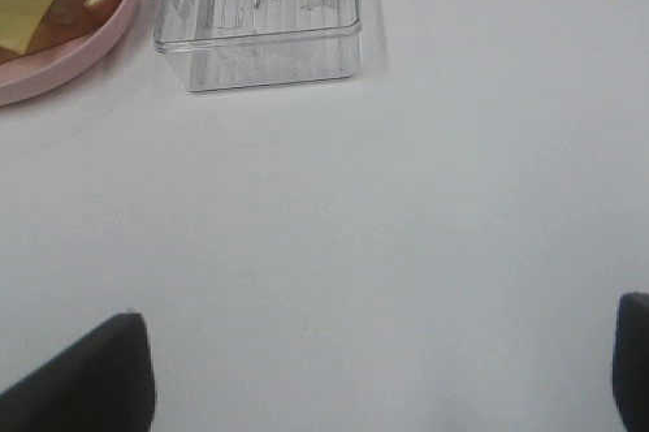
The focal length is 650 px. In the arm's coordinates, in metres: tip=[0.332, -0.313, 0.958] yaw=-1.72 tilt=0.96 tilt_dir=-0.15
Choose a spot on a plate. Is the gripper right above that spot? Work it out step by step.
Plate: at (37, 73)
Spot straight below the gripper: below the image
Offset right in the image ≈ -0.215 m
Offset up in the image ≈ 0.262 m
Image right, in the arm's axes = (cos(yaw), sin(yaw)) = (cos(-1.72), sin(-1.72)) = (-0.149, -0.989)
Image up, in the arm's axes = (-sin(yaw), cos(yaw)) = (0.989, -0.149)
Move = offset right · image right + offset up · image up = -0.215 · (-0.149, -0.989) + 0.262 · (0.989, -0.149) = (0.291, 0.174) m
Goal = tip + move = (0.332, -0.313) + (0.291, 0.174) = (0.623, -0.139) m
Length of the move = √(0.291² + 0.174²) = 0.339 m
Lined up (within 0.02 m)? 0.339 ≥ 0.02, so no
